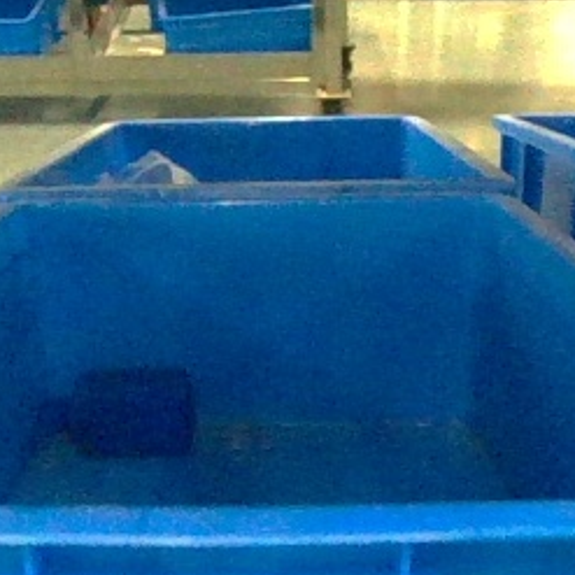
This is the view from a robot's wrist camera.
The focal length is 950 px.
Input: teleop here, will the small dark blue block fit between the pads at 1 in open?
Output: no
